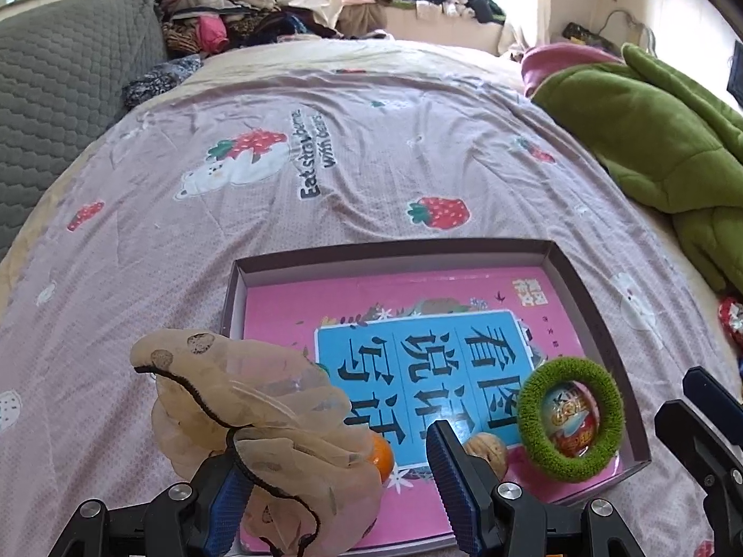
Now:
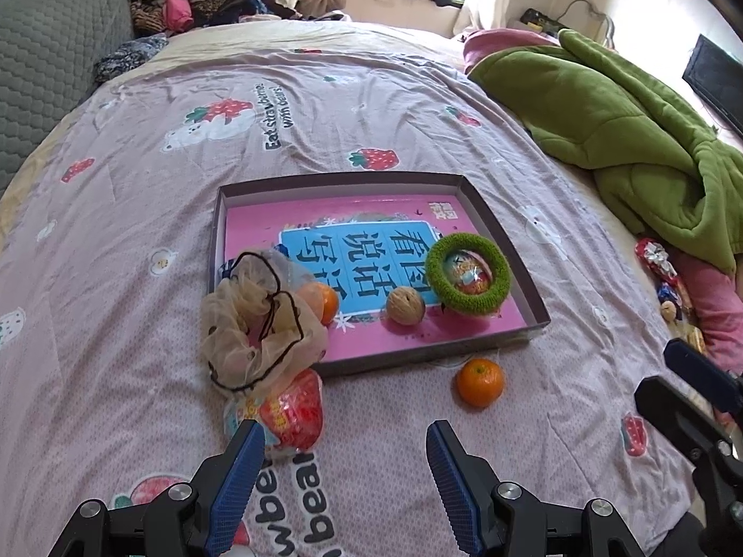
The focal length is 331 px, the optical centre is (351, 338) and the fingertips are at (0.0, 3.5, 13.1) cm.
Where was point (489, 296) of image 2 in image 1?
[596, 459]
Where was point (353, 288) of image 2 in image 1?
[414, 426]
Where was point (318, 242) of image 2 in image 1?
[368, 349]
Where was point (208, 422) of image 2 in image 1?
out of view
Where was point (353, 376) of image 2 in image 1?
[406, 556]
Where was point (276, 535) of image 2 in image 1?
out of view
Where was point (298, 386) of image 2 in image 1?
out of view
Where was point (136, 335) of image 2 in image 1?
[133, 467]
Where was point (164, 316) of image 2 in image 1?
[164, 447]
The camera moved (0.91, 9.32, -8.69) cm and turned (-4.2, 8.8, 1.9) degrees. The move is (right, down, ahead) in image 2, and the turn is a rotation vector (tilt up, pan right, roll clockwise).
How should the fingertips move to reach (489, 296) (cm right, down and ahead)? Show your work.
Same point in image 1: (596, 459)
Lens distortion: too large to triangulate
Depth by eye ~ 26.5 cm
Right of the camera ~ 11.9 cm
Down from the camera ~ -3.7 cm
Offset = (right, down, depth) - fingertips = (11.9, -3.7, 26.5) - (0.0, 3.5, 13.1) = (11.9, -7.2, 13.4) cm
Would closing now pinch that exact spot? no
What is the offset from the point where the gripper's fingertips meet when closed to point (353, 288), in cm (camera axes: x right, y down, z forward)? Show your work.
Same point in image 1: (414, 426)
Lens distortion: small
Corrected for the turn = (414, 426) rotated by (4.2, -8.8, -1.9) degrees = (364, 398)
Shift in y = 398 - 288 = 110 px
Pixels from centre = 398 - 338 = 60 px
Depth = (focal length * move down - pixels from centre * move ahead) / shift = (331 * 9.32 - 60 * (-8.69)) / 110 = (3084.92 - (-521.4)) / 110 = 3606.32 / 110 = 32.8 cm
Right of the camera = (x - centre x) * depth / focal length = (353 - 351) * 32.8 / 331 = 0.2 cm
Down from the camera = (y - centre y) * depth / focal length = (288 - 338) * 32.8 / 331 = -5.0 cm
Offset = (right, down, depth) - fingertips = (0.2, -5.0, 32.8) - (0.0, 3.5, 13.1) = (0.2, -8.5, 19.7) cm
Would closing now pinch that exact spot? no
